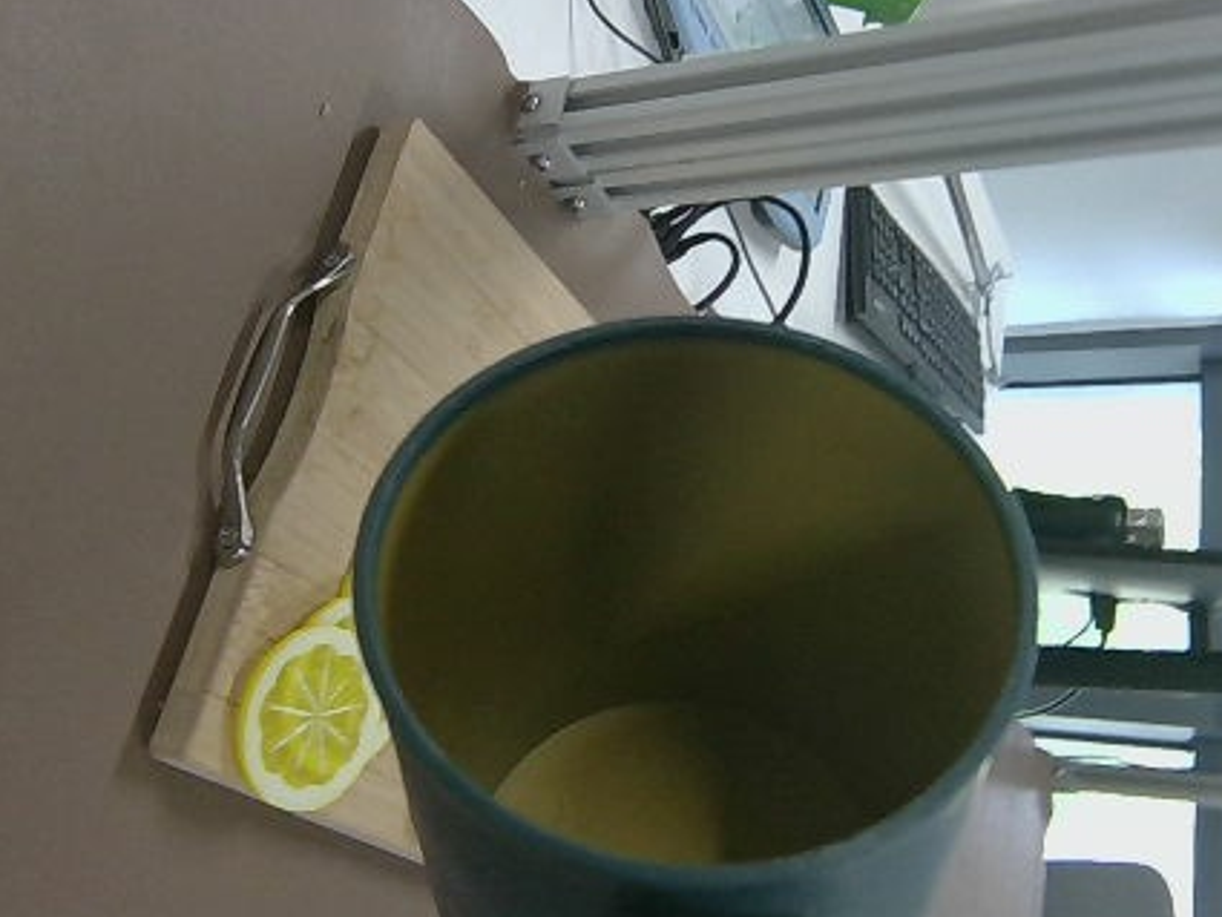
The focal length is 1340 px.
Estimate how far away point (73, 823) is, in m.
0.372
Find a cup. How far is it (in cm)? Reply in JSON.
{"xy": [694, 602], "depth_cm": 20.4}
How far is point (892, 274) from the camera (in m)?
1.307
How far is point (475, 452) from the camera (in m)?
0.176
